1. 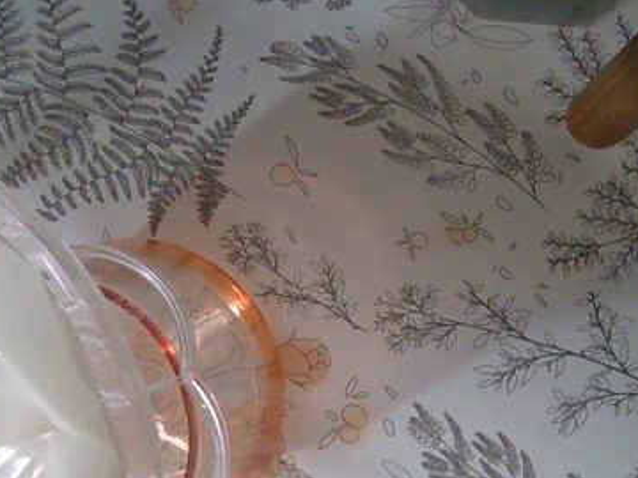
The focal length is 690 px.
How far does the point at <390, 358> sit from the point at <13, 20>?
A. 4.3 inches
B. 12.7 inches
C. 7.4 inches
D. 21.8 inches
C
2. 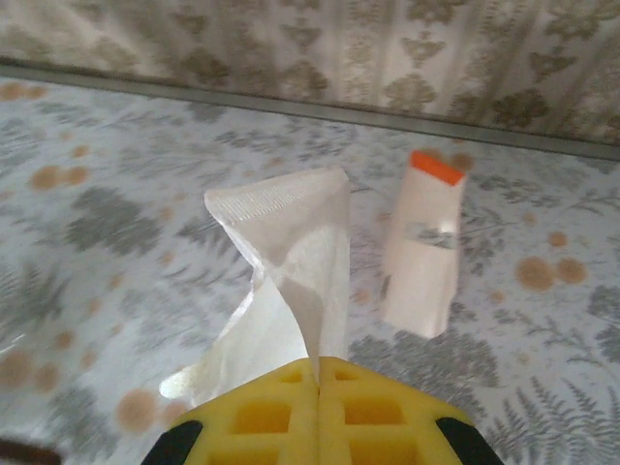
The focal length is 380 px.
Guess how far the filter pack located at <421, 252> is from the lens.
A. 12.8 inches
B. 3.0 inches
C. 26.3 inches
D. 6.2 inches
A
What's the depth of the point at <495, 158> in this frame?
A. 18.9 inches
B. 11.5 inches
A
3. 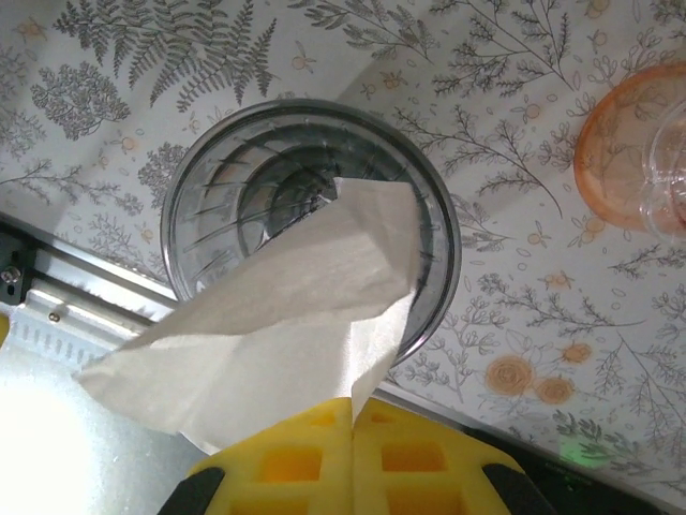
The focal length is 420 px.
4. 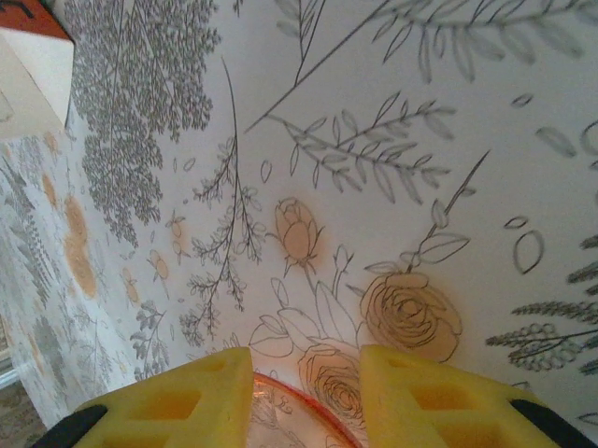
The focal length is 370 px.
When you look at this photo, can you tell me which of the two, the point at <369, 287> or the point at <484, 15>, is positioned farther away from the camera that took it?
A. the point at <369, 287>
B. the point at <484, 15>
A
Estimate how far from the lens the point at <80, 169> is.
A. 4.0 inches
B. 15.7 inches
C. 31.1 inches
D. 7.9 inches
D
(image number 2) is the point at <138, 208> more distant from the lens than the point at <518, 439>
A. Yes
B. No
A
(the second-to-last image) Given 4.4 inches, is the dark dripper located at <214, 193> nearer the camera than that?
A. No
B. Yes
A
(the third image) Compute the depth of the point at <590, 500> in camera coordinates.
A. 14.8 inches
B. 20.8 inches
A
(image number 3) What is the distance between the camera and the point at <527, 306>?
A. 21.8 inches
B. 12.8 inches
B
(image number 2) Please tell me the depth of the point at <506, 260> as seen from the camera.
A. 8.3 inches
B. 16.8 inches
B
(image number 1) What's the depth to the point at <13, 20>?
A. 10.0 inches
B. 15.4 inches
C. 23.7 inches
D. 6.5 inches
A
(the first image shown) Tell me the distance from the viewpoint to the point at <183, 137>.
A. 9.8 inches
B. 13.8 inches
A
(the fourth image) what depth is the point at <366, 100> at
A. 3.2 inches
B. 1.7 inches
A
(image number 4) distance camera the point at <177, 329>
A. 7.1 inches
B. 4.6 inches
A
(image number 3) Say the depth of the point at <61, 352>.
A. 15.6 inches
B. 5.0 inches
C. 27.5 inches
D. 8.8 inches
A
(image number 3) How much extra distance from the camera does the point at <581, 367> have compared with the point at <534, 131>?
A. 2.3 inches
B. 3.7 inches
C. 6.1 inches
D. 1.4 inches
A
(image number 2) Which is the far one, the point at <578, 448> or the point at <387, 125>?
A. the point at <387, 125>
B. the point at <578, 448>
A
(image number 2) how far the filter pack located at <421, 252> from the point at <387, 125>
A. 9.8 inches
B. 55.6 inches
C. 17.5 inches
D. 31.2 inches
A
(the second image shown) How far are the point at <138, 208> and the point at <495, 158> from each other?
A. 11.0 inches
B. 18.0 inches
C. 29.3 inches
B
